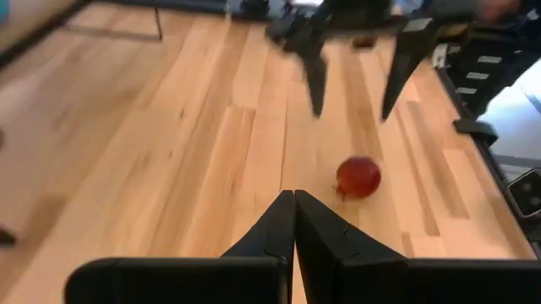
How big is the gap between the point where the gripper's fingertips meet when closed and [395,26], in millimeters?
211

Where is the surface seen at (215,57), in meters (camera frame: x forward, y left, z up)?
(0.493, 0.103, 0.175)

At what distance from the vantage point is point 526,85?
2.191 meters

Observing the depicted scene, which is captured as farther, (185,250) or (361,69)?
(361,69)

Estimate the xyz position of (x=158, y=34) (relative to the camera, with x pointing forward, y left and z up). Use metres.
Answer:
(0.530, 0.222, 0.236)

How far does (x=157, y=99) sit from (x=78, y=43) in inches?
9.00

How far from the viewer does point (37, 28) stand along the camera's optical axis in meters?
0.494

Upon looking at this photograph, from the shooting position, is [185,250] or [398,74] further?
[185,250]

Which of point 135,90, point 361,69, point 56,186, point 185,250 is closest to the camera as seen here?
point 185,250

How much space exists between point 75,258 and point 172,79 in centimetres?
28.8

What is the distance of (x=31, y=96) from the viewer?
38.9cm

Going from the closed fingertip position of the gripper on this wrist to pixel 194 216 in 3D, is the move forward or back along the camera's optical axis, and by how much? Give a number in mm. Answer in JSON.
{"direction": "forward", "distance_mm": 181}

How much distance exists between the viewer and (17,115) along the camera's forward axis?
1.189 ft

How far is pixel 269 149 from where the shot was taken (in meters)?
0.359

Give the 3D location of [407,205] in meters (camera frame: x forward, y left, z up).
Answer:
(0.320, -0.158, -0.060)

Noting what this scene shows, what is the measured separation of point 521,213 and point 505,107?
2.191m

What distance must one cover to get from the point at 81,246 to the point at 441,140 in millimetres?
465

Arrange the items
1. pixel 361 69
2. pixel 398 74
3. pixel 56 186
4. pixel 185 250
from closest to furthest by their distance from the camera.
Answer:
pixel 398 74
pixel 185 250
pixel 56 186
pixel 361 69

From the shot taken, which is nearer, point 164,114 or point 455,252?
point 455,252

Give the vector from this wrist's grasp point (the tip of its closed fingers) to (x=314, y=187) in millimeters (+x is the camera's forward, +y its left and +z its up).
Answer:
(217, -39, -20)

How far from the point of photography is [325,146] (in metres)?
0.371

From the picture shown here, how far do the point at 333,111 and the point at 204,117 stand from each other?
19.3 cm

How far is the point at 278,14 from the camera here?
58.5cm

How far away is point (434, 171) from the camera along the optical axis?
1.174 feet

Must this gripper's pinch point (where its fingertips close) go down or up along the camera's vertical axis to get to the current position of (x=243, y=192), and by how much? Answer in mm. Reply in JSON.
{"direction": "down", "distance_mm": 24}

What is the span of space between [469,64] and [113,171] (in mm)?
745

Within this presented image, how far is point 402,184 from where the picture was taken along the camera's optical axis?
0.339 meters
